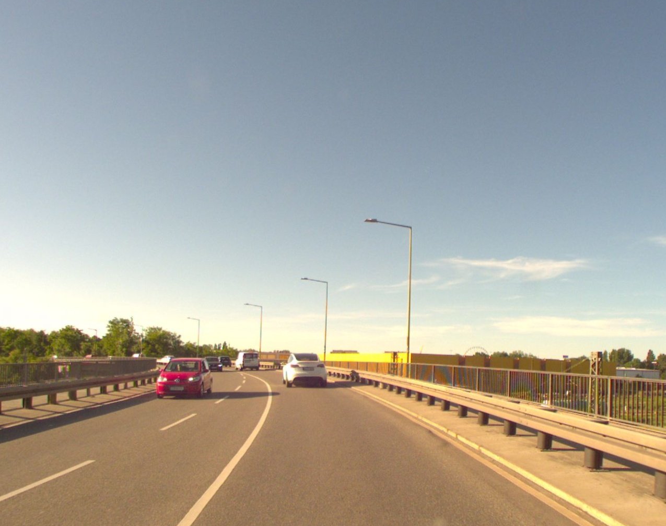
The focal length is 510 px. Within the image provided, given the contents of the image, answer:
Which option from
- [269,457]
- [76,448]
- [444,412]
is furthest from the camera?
[444,412]

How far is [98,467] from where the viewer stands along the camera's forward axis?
6.46 meters

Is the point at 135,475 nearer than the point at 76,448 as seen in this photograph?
Yes

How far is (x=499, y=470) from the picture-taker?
6128 millimetres

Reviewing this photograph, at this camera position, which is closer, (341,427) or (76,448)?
(76,448)

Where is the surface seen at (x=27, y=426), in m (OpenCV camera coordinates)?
(-6.62, 3.46, 10.47)

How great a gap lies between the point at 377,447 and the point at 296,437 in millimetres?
1810

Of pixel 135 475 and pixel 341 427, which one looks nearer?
pixel 135 475

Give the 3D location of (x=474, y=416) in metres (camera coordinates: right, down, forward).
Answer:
(3.11, 3.33, 10.82)

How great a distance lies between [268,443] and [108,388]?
14.1m

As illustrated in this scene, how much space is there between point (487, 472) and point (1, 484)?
5.83 metres

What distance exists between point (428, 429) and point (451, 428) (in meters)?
0.49

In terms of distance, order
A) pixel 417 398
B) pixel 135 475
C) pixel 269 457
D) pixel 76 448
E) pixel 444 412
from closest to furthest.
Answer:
pixel 135 475 → pixel 269 457 → pixel 76 448 → pixel 444 412 → pixel 417 398

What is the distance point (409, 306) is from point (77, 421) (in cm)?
1964

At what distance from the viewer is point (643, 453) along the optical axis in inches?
184

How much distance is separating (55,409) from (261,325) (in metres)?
59.2

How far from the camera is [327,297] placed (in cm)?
4865

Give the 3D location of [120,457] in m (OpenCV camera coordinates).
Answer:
(-3.13, 2.80, 7.05)

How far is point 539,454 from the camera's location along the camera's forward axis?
671 cm

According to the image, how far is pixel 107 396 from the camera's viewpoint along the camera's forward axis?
17.1 metres

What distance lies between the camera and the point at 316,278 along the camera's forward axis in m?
48.6

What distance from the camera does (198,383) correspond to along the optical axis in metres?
18.4

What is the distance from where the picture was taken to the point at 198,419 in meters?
11.2
